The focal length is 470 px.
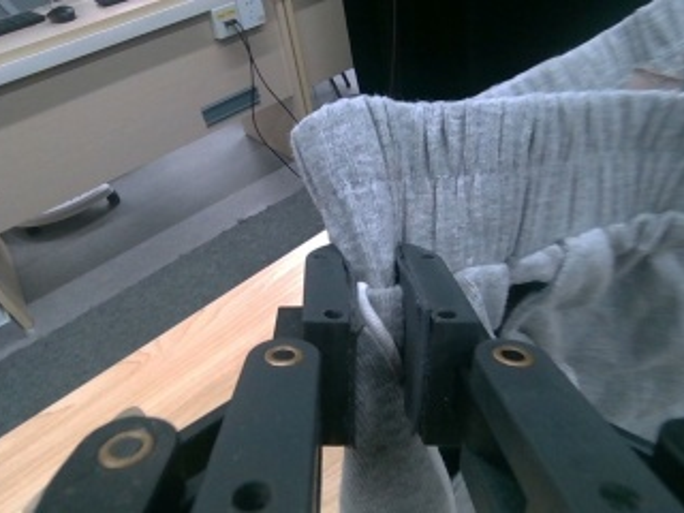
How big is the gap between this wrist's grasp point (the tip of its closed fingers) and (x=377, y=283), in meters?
0.004

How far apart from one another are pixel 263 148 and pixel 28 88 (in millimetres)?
1026

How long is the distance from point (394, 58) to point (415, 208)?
1.445 meters

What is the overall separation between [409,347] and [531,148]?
8.1cm

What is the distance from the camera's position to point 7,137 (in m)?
1.172

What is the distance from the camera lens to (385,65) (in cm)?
146.6

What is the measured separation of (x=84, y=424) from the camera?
0.416m

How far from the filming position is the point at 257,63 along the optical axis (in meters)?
1.511

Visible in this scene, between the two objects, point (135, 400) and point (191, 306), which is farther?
point (191, 306)

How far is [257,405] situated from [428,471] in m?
0.050

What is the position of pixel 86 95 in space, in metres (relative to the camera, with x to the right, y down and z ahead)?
(-0.707, -0.447, 1.245)

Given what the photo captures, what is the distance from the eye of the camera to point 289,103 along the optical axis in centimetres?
167.8

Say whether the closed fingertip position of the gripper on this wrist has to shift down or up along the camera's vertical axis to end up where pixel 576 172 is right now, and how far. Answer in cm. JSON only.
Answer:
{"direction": "up", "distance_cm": 3.3}

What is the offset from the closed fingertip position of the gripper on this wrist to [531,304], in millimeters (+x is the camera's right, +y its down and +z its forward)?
(51, 7, 26)

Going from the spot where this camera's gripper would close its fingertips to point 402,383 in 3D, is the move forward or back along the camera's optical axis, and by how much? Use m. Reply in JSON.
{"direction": "back", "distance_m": 0.019}

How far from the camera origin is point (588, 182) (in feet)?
0.476

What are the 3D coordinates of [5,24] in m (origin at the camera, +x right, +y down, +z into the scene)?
(-0.955, -0.659, 1.263)

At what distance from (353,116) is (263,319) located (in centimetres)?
38.9

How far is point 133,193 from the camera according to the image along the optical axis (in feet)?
6.354

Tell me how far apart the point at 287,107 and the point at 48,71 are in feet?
2.508

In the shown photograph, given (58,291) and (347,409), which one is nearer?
(347,409)

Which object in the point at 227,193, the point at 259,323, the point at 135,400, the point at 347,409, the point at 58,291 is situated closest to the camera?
the point at 347,409

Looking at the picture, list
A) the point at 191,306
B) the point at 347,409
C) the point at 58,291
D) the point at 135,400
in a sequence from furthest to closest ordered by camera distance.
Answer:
the point at 58,291 → the point at 191,306 → the point at 135,400 → the point at 347,409

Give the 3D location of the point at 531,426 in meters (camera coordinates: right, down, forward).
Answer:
(0.022, 0.020, 0.055)

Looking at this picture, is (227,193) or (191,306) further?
(227,193)

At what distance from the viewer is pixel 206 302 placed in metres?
1.378

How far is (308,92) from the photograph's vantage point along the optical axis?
166.6cm
